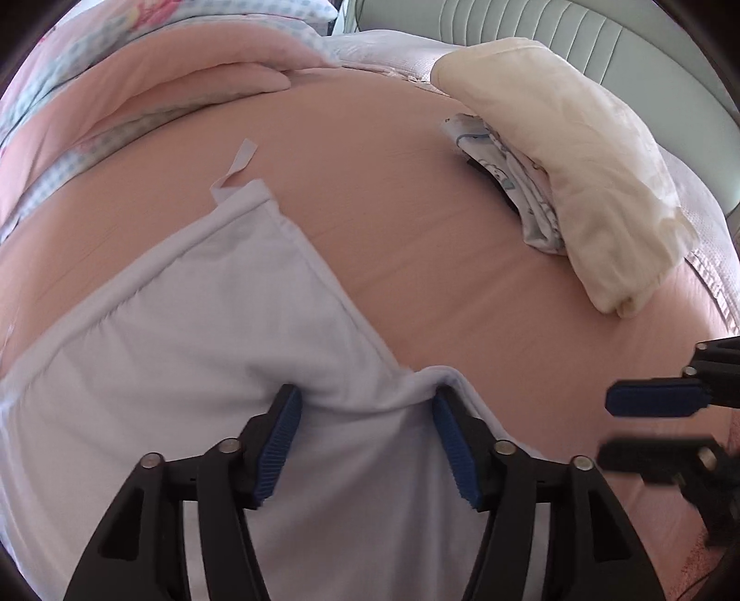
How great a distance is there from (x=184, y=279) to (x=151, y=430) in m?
0.09

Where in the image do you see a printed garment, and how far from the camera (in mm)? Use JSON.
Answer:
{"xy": [508, 184], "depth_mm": 182}

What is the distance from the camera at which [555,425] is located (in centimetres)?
11.6

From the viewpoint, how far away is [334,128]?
261mm

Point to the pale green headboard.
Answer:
(601,42)

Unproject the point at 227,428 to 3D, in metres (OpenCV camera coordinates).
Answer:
(-0.062, 0.050, 0.110)

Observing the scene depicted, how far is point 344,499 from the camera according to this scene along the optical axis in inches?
3.92

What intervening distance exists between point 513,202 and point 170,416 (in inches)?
10.04

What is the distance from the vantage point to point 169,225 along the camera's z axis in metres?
0.18

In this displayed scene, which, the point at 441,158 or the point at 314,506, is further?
the point at 441,158

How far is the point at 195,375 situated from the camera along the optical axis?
0.12 metres

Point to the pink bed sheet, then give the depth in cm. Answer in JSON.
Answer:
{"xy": [416, 231], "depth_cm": 17.9}

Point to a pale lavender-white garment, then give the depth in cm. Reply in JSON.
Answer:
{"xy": [208, 370], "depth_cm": 12.1}

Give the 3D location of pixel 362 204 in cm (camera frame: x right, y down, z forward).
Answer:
(-0.3, -7.9, 19.1)

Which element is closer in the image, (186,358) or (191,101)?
(186,358)

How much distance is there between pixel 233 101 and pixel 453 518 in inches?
22.58

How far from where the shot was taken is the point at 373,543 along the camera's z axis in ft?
0.30

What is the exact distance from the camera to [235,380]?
0.394 feet

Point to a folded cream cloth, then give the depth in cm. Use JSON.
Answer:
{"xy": [578, 162], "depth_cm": 13.0}

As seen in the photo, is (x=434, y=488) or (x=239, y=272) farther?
(x=239, y=272)

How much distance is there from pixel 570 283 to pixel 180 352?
0.25 metres

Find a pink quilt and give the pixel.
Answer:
(185, 93)

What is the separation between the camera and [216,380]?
11.9 cm
